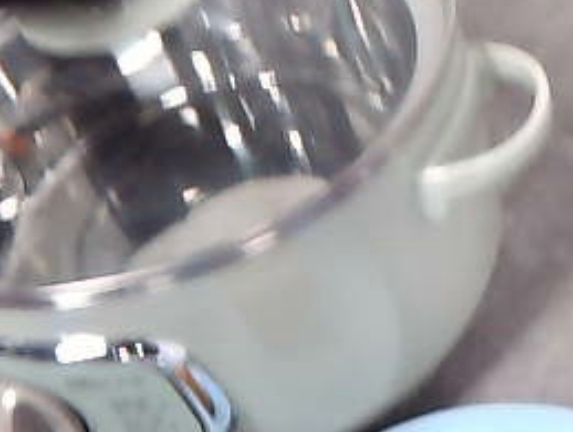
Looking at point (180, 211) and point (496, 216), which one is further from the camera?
point (180, 211)

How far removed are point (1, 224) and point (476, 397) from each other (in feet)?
0.673

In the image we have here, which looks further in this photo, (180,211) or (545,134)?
(180,211)

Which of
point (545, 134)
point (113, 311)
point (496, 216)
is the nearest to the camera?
point (113, 311)

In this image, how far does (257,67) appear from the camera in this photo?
1.531 feet

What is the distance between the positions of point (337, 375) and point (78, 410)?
0.087m

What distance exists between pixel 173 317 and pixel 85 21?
111 mm

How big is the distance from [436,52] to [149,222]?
193mm

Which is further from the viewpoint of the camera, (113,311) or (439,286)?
(439,286)

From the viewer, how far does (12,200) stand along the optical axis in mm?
440

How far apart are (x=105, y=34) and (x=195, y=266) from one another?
10.0 centimetres

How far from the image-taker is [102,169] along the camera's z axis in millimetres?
476

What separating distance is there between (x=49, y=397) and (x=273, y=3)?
19.6cm

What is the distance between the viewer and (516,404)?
1.322ft

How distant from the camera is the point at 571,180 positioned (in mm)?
480

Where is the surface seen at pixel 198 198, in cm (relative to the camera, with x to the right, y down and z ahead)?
(-4.2, -0.8, 50.3)

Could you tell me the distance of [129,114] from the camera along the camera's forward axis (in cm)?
47.7

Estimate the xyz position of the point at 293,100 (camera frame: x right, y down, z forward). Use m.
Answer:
(0.004, -0.053, 0.471)

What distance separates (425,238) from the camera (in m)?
0.356

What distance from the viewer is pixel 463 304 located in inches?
15.48

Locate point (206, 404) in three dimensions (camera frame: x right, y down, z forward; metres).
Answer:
(-0.026, 0.063, 0.339)

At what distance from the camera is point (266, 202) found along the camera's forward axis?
1.620ft

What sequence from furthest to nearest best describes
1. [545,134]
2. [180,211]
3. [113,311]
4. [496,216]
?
1. [180,211]
2. [496,216]
3. [545,134]
4. [113,311]
